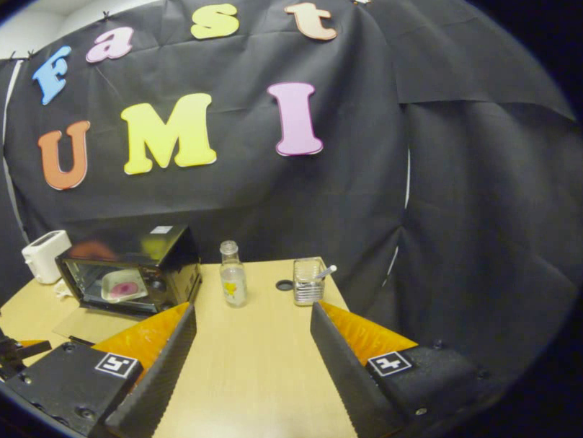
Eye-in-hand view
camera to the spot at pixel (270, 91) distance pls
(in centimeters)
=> 66.4cm
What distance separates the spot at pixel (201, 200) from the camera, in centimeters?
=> 73.5cm
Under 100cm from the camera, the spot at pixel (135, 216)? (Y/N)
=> Y
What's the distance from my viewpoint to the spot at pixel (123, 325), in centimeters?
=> 39.2cm
